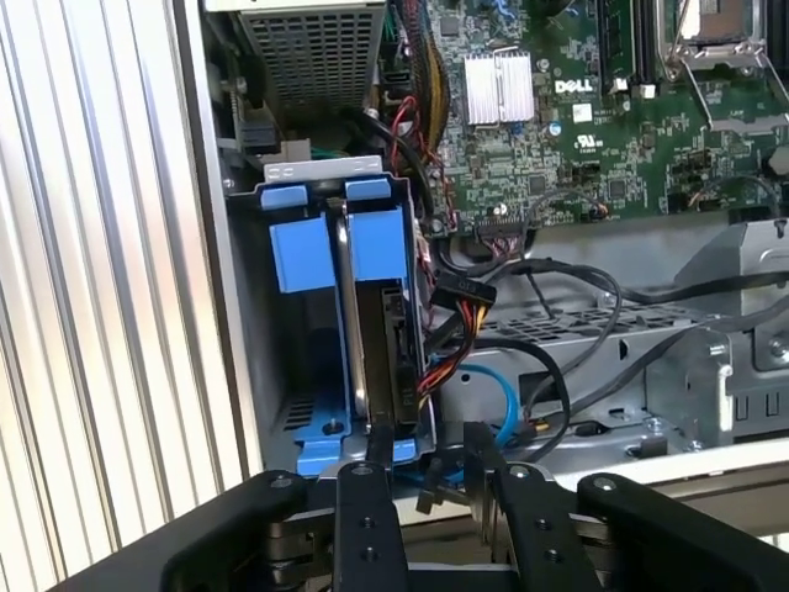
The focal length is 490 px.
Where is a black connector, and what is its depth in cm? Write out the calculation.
Position in the image: (453, 289)
Edge pixels: (437, 287), (492, 304)
Apparent span = √((492 − 437)² + (304 − 287)²) = 58 px
Real span ≈ 2.2 cm
Distance from the camera = focal length × real span / apparent span = 490 × 2.2 / 58 = 18.6 cm
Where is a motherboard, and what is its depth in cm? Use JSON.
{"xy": [642, 148], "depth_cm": 33.9}
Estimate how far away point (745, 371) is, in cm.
27.7
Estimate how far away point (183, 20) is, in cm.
16.1
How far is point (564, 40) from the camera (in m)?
0.325
